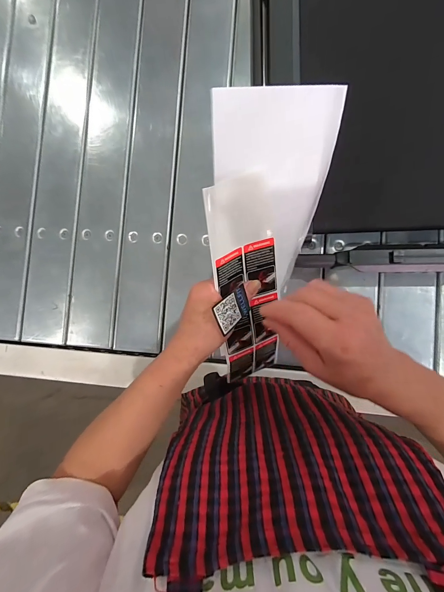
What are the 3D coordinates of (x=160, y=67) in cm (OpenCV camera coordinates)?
(-13.1, -48.4, 60.1)

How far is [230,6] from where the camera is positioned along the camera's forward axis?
59.6 cm

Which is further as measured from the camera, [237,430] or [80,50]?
[80,50]

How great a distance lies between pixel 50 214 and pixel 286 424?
2.026ft

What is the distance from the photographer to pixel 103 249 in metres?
0.583

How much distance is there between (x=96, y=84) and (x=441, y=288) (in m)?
0.822

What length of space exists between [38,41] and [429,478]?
1053mm

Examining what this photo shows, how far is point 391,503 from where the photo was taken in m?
0.184

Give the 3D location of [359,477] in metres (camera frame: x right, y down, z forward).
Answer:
(0.097, 0.128, 0.201)

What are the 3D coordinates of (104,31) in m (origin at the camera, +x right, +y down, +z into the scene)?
(-0.268, -0.603, 0.650)

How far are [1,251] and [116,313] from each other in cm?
29.3

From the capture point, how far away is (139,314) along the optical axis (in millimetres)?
568

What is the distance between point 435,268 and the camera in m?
0.464

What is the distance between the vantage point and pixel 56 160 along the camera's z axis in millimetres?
619

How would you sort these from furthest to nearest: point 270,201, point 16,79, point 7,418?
point 7,418, point 16,79, point 270,201

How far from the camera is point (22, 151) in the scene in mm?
696

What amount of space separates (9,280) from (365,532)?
28.44 inches

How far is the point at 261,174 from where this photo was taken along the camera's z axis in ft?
0.850

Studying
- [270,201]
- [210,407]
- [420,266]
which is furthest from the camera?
[420,266]

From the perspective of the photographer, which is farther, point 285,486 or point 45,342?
point 45,342

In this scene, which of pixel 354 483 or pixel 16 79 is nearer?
pixel 354 483

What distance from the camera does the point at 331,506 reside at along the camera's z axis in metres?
0.179

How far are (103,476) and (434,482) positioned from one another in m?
0.273
